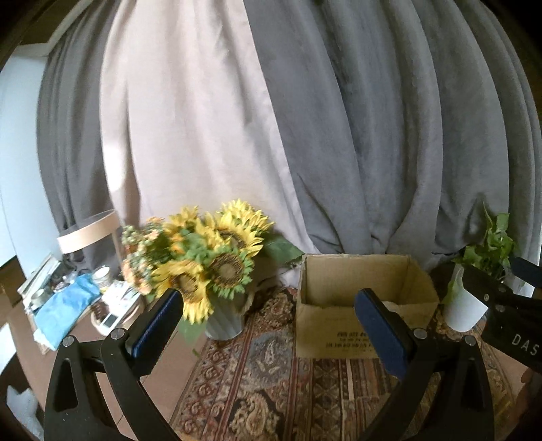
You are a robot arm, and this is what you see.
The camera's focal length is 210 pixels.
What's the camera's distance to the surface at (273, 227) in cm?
44.1 centimetres
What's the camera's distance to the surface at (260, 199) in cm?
41.2 centimetres
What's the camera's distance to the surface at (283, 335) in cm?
39.7 centimetres
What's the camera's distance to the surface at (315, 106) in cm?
30.9 centimetres
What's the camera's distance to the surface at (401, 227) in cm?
36.8 centimetres
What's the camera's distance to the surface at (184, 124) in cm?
37.5 centimetres
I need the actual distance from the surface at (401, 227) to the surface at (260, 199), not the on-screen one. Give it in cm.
29.9 centimetres
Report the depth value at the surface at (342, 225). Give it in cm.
40.7 centimetres
